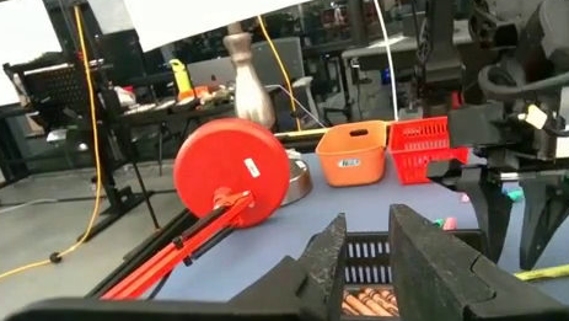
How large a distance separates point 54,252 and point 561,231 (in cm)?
278.8

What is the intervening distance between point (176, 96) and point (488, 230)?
2.144 meters

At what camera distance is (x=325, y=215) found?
53.0 cm

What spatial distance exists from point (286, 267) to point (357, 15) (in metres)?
1.227

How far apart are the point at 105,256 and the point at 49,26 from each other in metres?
1.763

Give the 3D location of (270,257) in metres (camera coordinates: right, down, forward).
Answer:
(-0.014, 0.112, 0.465)

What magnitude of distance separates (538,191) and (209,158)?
1.183 ft

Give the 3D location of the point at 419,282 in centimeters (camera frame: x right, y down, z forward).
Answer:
(2.6, 2.3, 7.4)

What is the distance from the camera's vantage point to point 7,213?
11.629 ft

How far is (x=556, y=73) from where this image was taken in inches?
11.52

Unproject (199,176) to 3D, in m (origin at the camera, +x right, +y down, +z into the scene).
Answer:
(-0.105, 0.020, 0.514)

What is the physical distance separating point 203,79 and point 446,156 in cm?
198.7

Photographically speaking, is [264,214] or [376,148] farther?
[376,148]

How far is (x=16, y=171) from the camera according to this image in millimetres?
3900

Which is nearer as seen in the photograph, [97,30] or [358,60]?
[358,60]

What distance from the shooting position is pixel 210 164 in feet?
1.663

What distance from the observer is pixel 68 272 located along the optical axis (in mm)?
2285

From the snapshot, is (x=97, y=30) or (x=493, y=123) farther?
(x=97, y=30)

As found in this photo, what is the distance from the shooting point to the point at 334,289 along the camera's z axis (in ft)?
0.226

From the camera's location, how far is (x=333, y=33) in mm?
3036

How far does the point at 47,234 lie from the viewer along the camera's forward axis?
9.474ft

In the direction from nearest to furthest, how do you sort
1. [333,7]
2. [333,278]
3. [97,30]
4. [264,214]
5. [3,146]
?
[333,278] → [264,214] → [97,30] → [333,7] → [3,146]

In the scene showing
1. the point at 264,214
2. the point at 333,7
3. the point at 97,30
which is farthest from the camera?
the point at 333,7
